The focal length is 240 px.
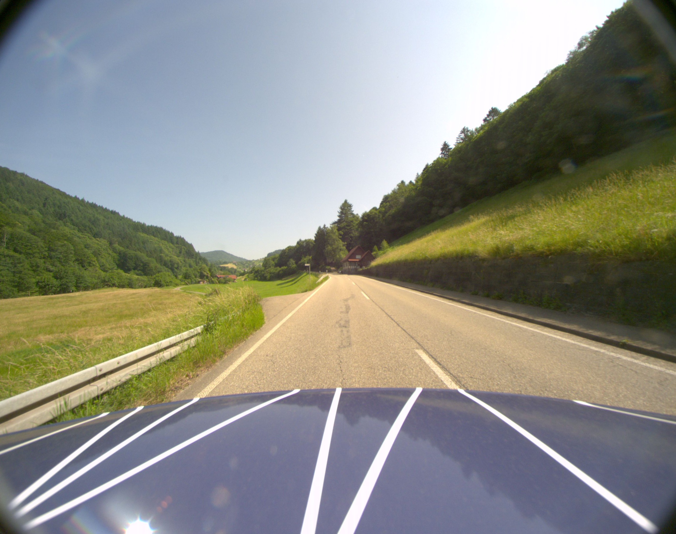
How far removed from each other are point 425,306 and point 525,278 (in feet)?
12.2

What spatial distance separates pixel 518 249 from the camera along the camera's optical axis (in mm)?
9460

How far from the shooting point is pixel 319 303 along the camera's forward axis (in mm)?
11837

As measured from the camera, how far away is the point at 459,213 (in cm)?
7159

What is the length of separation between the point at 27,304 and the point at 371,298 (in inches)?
4137

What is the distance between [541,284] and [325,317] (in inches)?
294

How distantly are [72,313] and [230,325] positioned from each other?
66.1 metres

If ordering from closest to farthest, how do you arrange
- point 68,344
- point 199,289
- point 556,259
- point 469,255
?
1. point 199,289
2. point 556,259
3. point 469,255
4. point 68,344

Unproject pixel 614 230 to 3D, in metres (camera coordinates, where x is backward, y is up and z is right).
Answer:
(-6.47, 1.07, 7.49)

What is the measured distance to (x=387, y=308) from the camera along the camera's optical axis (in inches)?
383

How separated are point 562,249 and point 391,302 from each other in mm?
6509

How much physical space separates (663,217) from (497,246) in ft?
16.2

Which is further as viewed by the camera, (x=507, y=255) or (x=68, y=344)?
(x=68, y=344)

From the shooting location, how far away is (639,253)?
18.4ft

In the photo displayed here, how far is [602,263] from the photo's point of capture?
249 inches

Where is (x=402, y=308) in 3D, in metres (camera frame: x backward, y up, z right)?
(-9.63, -1.59, 2.58)

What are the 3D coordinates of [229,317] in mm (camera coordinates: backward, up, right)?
(-6036, -1225, -2791)

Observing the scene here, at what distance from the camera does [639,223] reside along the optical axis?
6097 mm

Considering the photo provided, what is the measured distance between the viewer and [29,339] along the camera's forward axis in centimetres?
2963

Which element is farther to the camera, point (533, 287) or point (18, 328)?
point (18, 328)

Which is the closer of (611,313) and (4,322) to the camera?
(611,313)

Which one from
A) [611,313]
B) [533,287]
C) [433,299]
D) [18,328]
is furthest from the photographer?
[18,328]

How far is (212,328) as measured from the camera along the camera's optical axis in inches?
190
